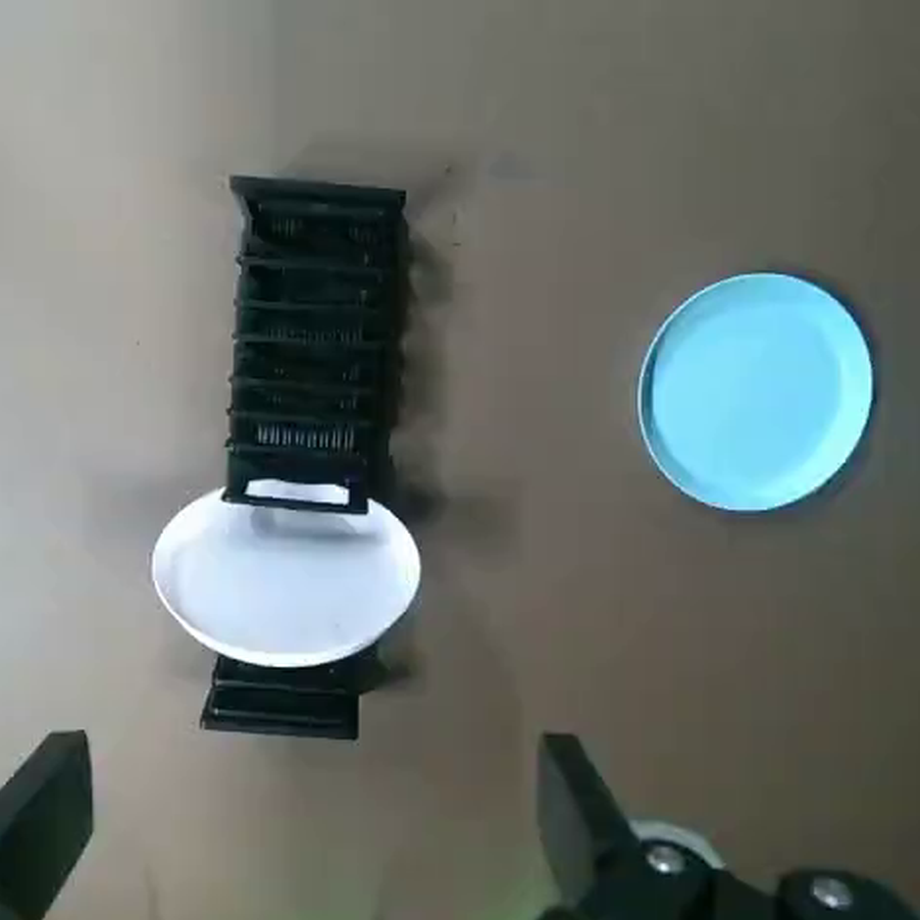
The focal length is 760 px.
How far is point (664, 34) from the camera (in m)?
0.57
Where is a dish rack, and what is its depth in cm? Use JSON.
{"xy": [322, 283], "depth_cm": 56.5}
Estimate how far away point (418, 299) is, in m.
0.59
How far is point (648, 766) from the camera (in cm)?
65.5
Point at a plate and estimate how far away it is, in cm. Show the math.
Location: (758, 371)
Opposite edges: (755, 273), (755, 511)
Apparent size = 511 - 273 = 238 px
Real size ≈ 18.6 cm
Distance from the camera = focal length · real size / apparent size = 760 · 18.6 / 238 = 59.4 cm
